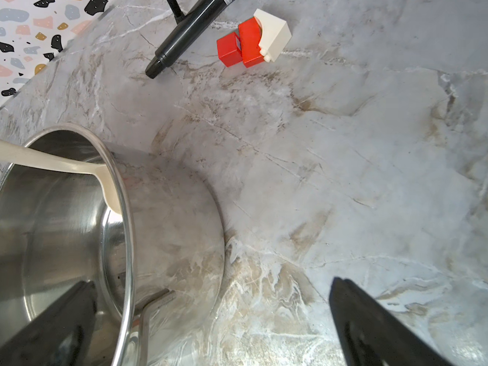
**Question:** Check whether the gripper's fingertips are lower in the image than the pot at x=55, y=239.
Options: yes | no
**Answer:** yes

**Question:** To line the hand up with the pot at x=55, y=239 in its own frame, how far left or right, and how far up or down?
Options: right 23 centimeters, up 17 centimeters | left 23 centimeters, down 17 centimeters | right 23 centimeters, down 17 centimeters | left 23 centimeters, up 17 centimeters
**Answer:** left 23 centimeters, down 17 centimeters

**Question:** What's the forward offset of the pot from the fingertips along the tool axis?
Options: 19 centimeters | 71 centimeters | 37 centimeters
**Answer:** 19 centimeters

